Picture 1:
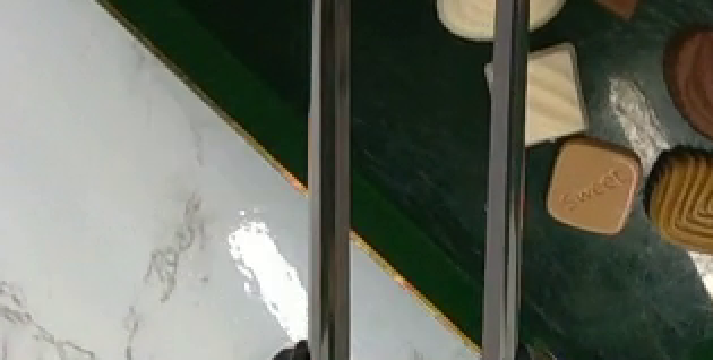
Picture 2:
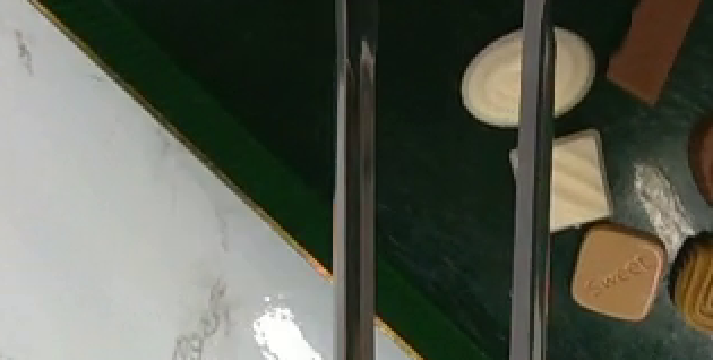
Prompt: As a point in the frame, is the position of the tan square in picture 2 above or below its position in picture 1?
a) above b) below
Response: b

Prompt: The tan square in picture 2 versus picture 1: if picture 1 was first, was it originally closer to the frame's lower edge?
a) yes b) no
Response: b

